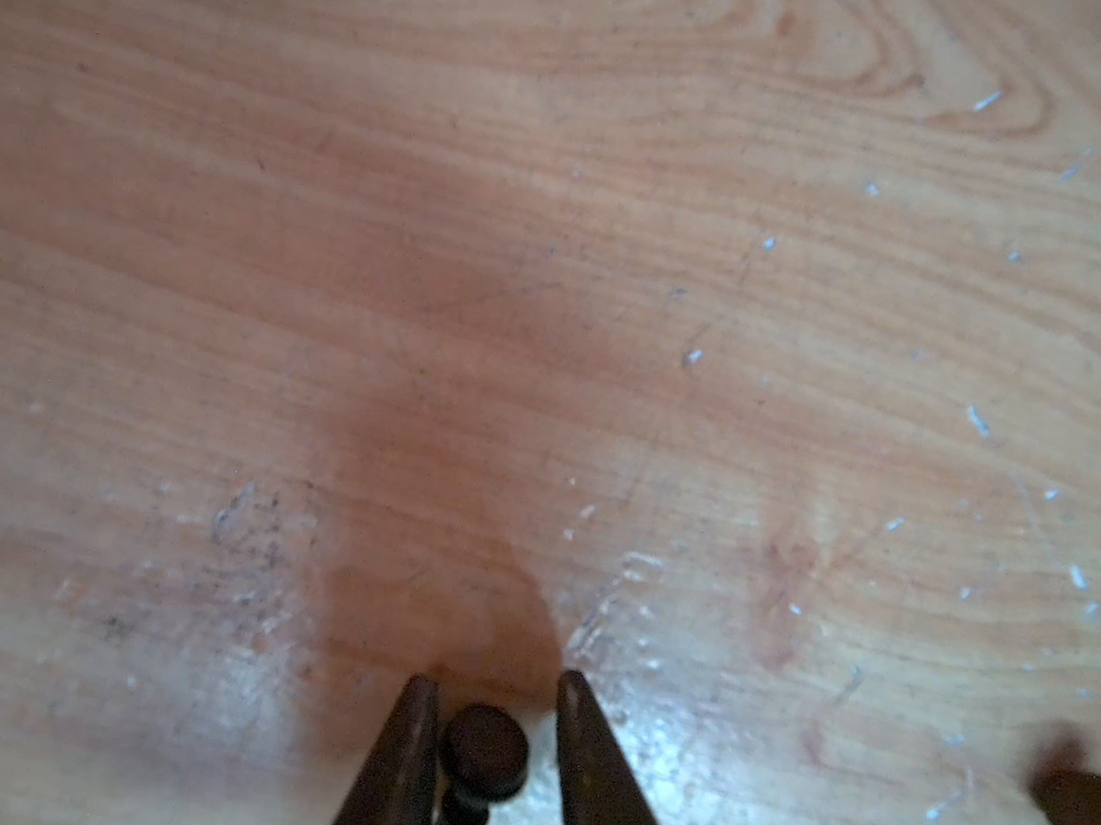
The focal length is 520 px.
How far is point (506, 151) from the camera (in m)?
0.091
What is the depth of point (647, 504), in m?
0.097
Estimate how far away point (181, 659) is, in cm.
8.9
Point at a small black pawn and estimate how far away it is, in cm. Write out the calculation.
Location: (486, 745)
Edges: (450, 782), (523, 785)
Apparent size = sqrt((523 - 450)^2 + (785 - 782)^2) = 73 px
Physical size: about 1.2 cm
Distance from the camera = focal length * physical size / apparent size = 520 * 1.2 / 73 = 8.5 cm
